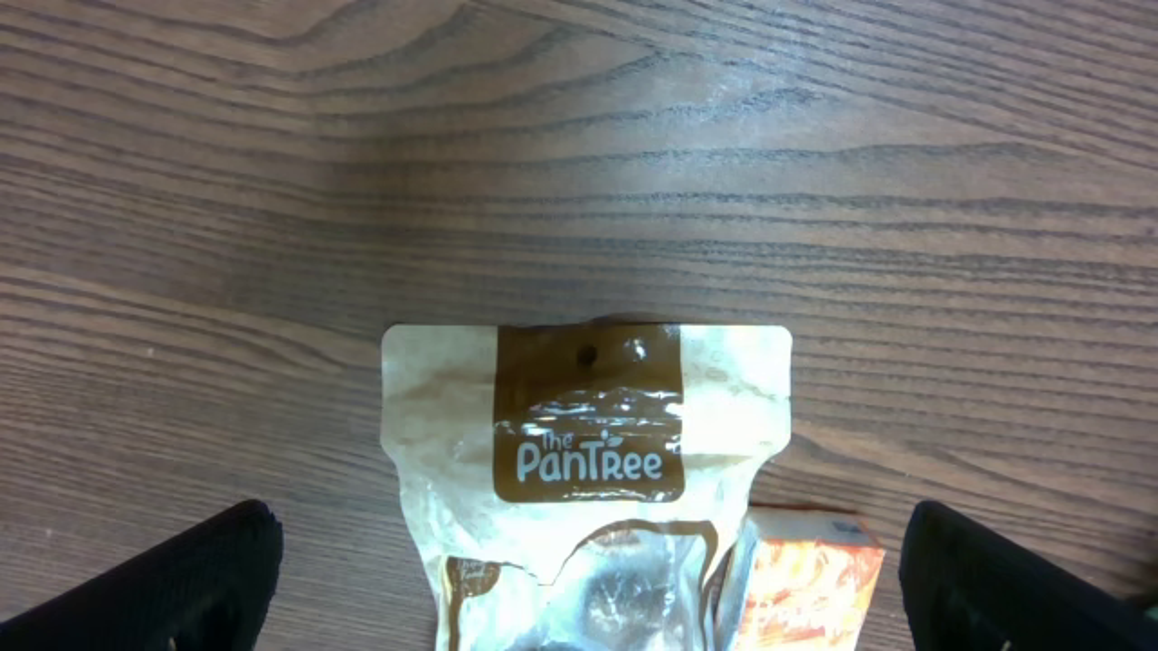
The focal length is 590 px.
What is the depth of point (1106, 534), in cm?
25.4
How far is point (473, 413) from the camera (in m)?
0.214
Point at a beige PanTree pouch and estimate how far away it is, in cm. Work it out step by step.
Position in the image: (581, 436)
Edge pixels: (400, 487), (749, 487)
Apparent span = 749 - 400 = 349 px
Physical span ≈ 13.4 cm
Depth = focal length · physical span / apparent span = 590 · 13.4 / 349 = 22.7 cm
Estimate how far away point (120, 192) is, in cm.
20.7
